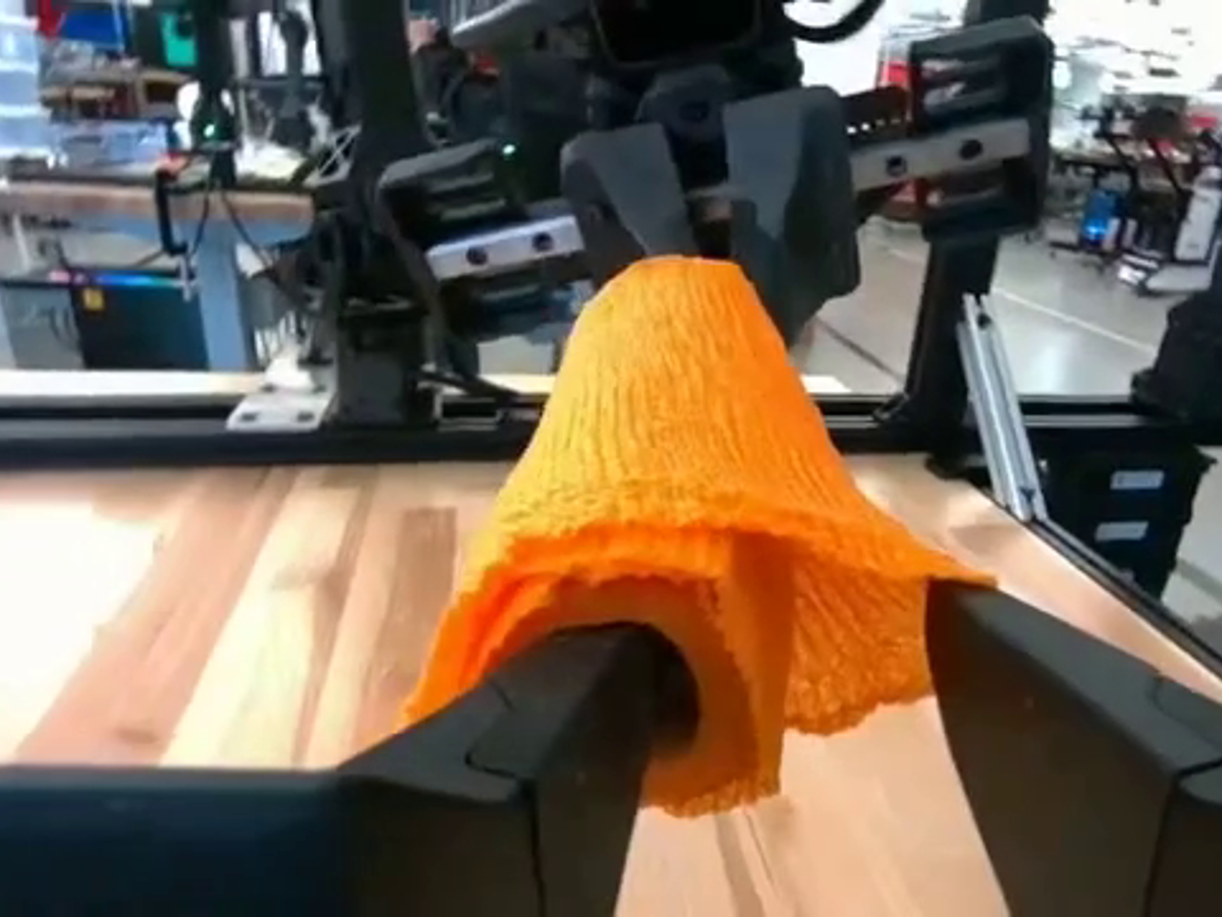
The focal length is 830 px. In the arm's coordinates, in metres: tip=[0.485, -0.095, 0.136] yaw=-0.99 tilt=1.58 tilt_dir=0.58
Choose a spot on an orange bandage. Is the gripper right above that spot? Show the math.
Orange bandage: at (703, 497)
Where the gripper would land: (784, 608)
Offset right in the picture ≈ -0.012 m
Offset up in the picture ≈ -0.008 m, ignoring height (the point only appears above the landing spot because of the viewpoint)
Picture right, in the arm's axes = (cos(yaw), sin(yaw)) = (cos(-0.99), sin(-0.99)) = (0.549, -0.836)
Picture up, in the arm's axes = (-sin(yaw), cos(yaw)) = (0.836, 0.549)
Move = offset right × picture right + offset up × picture up = -0.012 × (0.549, -0.836) + (-0.008) × (0.836, 0.549) = (-0.013, 0.006) m
Goal = tip + move = (0.485, -0.095) + (-0.013, 0.006) = (0.472, -0.089) m
Length of the move = √((-0.013)² + 0.006²) = 0.014 m
Lined up (within 0.02 m)? 0.014 < 0.02, so yes
